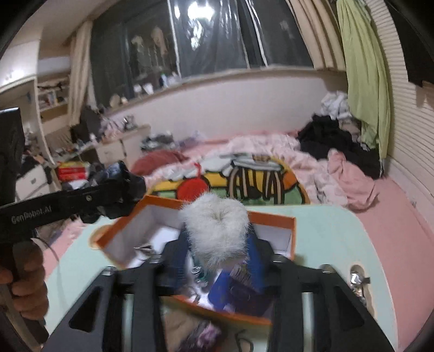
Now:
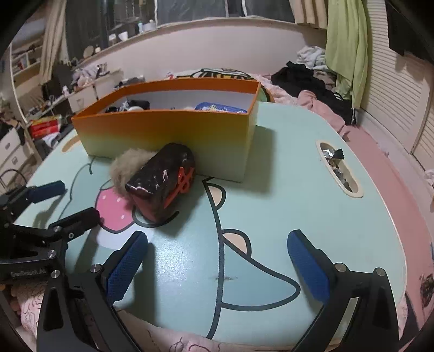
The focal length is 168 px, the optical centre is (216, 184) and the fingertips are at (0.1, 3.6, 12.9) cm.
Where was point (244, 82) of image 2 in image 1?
[283, 217]
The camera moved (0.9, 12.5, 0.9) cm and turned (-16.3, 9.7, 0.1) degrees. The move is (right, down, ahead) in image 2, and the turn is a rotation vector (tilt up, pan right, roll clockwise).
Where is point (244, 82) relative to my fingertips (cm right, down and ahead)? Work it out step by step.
Match in image 1: (283, 217)
Lens distortion: too large to triangulate
Estimated depth ≈ 19.6 cm
Right of the camera ≈ 3.9 cm
Down from the camera ≈ -13.9 cm
From the fingertips = (right, down, depth) - fingertips = (3.9, -13.9, 19.6) - (0.1, 3.6, 12.9) = (3.8, -17.5, 6.7) cm
Is that point where the fingertips would close? no
